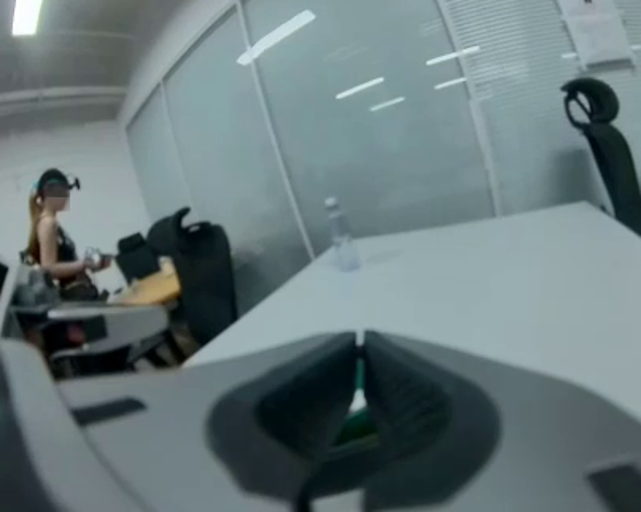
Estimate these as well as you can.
Input: Which one's further back, the point at column 433, row 124 or the point at column 166, row 155?
Output: point at column 166, row 155
Input: closer to camera: the point at column 182, row 121 or the point at column 520, row 75?
Output: point at column 520, row 75
Input: quick check: the point at column 433, row 221 or the point at column 559, row 293 closer to cam?
Output: point at column 559, row 293
